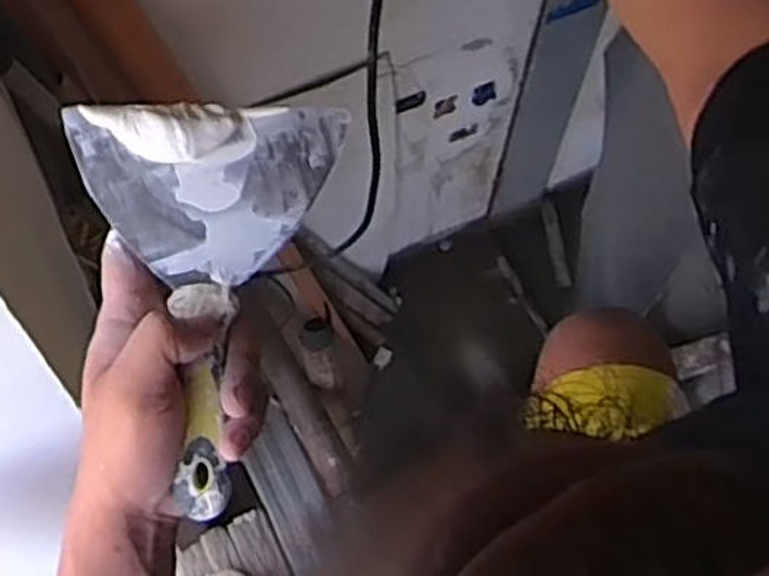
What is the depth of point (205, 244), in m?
0.44
